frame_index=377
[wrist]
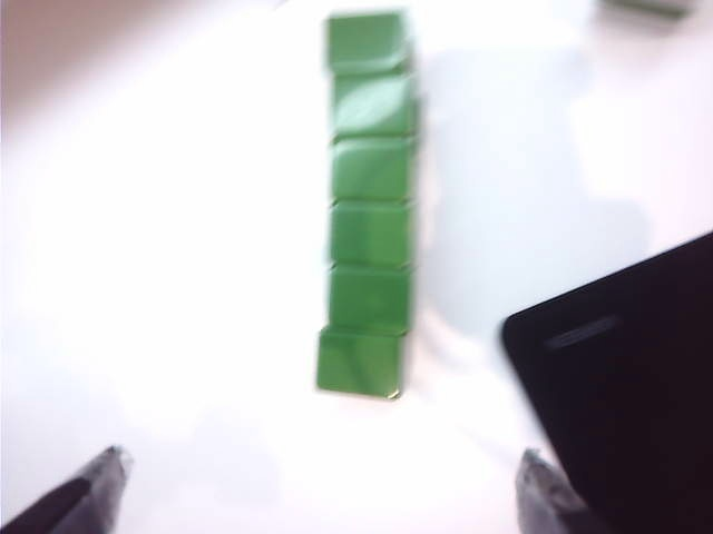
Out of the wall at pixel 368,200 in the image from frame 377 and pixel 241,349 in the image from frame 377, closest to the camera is the wall at pixel 368,200 in the image from frame 377.
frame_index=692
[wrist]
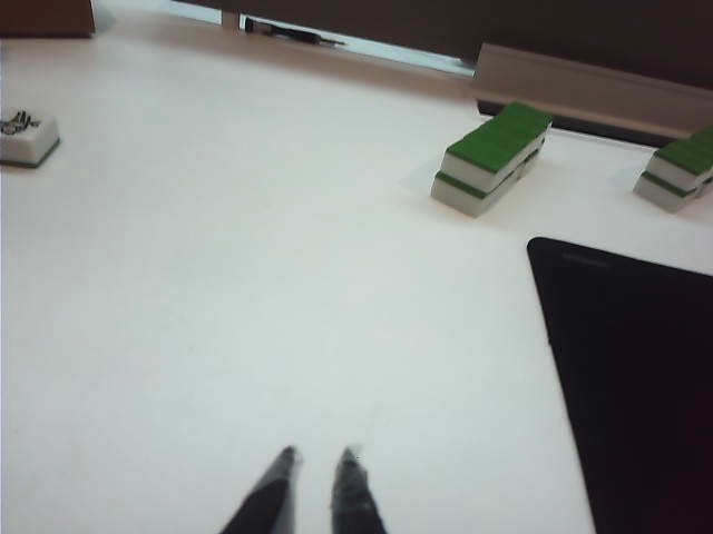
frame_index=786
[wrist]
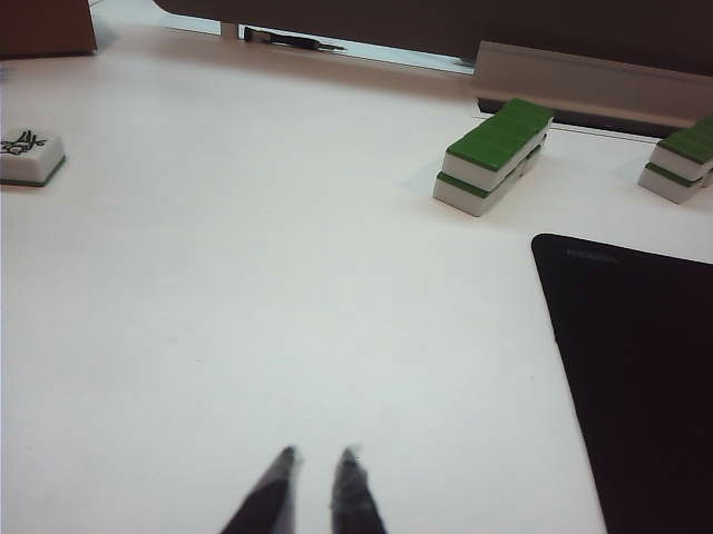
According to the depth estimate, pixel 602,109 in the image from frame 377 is 274 mm from the camera.
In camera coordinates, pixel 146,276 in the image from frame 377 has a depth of 324 mm.
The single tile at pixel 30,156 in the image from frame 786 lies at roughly 335 mm from the camera.
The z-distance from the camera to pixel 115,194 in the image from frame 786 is 355 mm.
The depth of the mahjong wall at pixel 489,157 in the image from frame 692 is 388 mm.
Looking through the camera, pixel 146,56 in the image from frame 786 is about 574 mm away.
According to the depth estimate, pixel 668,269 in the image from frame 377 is 260 mm from the camera.
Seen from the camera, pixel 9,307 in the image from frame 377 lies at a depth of 343 mm.
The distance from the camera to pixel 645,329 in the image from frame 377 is 261 mm.
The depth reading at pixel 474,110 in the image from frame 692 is 589 mm.
